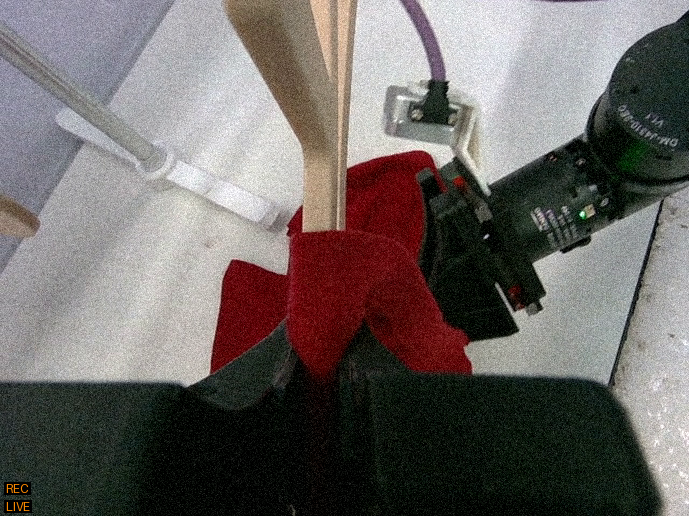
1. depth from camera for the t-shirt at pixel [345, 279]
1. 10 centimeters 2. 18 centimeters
1
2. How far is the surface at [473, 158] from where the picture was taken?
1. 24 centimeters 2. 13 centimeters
1
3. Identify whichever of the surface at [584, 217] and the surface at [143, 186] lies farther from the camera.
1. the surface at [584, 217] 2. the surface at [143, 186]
2
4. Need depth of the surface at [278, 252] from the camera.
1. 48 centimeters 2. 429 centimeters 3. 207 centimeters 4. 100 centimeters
1
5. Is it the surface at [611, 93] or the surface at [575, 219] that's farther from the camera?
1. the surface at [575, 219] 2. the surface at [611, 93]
1
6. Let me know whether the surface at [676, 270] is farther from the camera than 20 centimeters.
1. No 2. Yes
2
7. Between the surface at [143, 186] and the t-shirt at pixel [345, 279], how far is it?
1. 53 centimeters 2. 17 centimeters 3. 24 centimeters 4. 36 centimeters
1
